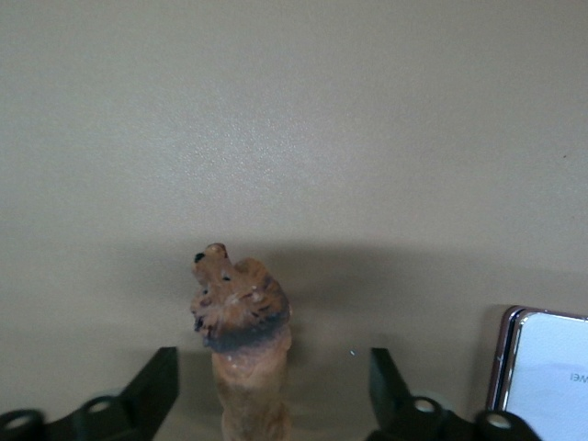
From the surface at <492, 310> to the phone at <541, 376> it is 4 cm.
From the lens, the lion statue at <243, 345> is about 12 cm away.
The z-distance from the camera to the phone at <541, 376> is 18 cm.
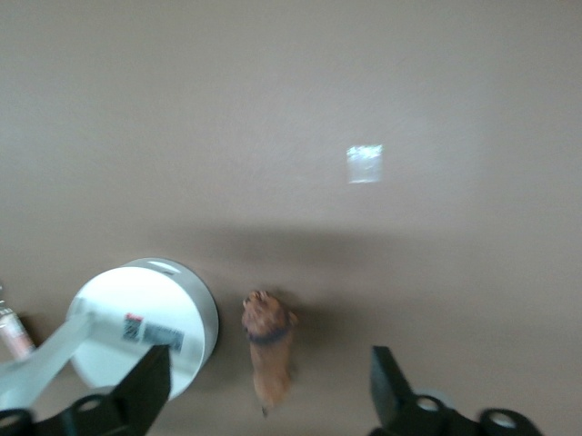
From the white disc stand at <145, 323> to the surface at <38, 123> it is 20 cm.
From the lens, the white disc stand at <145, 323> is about 29 cm away.
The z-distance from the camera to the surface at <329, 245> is 30 cm.
